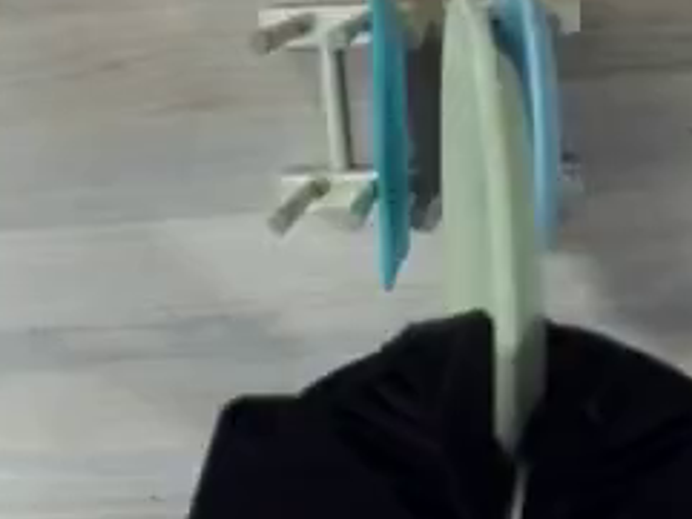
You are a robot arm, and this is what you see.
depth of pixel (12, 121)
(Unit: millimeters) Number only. 473
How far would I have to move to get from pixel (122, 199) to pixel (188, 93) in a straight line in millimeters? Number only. 56
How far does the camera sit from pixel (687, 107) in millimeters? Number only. 420
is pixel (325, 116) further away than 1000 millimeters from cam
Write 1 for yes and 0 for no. 0
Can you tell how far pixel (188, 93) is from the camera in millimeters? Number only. 456
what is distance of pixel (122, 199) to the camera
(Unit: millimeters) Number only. 474
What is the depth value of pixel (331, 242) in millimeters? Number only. 463
